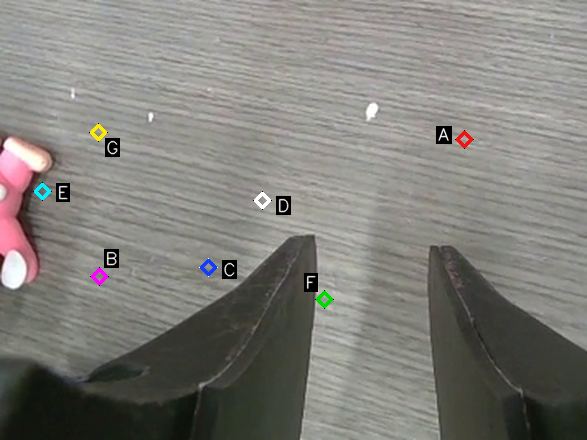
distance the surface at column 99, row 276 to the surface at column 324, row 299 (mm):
84
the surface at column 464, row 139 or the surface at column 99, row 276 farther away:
surface at column 99, row 276
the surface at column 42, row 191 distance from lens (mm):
250
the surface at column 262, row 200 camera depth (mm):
216
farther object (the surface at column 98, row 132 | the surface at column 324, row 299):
surface at column 98, row 132
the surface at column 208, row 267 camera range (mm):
223
